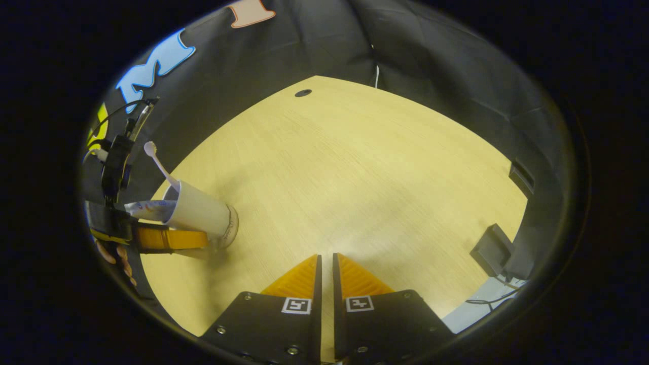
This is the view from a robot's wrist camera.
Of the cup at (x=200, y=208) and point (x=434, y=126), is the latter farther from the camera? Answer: Yep.
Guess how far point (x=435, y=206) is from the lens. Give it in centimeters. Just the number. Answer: 17.7
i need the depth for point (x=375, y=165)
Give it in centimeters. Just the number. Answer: 23.0
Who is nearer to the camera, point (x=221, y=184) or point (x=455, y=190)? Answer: point (x=455, y=190)
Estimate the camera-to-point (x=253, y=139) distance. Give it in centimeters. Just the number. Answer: 34.8
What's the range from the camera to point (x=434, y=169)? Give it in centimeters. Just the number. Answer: 20.1
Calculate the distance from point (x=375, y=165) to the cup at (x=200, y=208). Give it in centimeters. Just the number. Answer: 25.8
